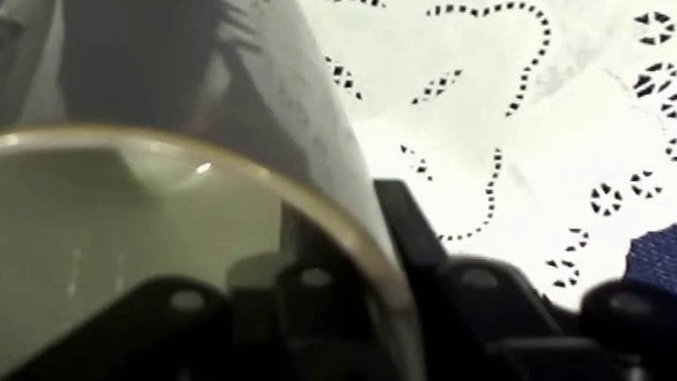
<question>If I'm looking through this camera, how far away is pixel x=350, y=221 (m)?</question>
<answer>0.124 meters</answer>
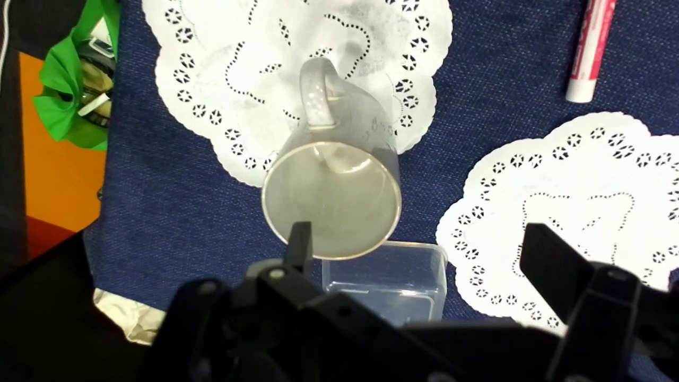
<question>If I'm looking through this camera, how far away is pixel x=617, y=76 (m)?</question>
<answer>0.305 meters</answer>
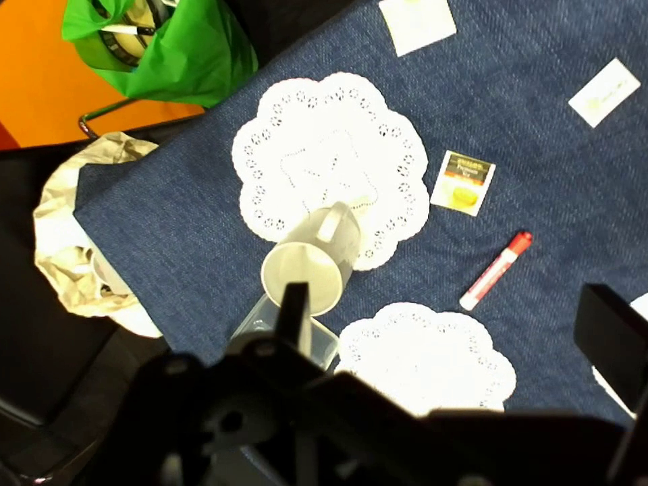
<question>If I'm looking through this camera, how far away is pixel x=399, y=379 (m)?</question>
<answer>0.686 meters</answer>
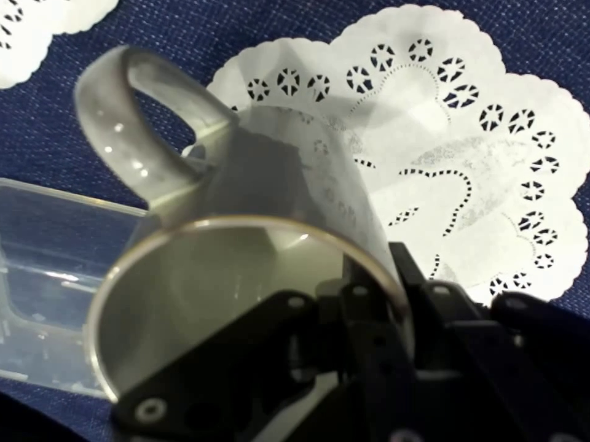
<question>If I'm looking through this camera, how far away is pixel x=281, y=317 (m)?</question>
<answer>0.113 meters</answer>
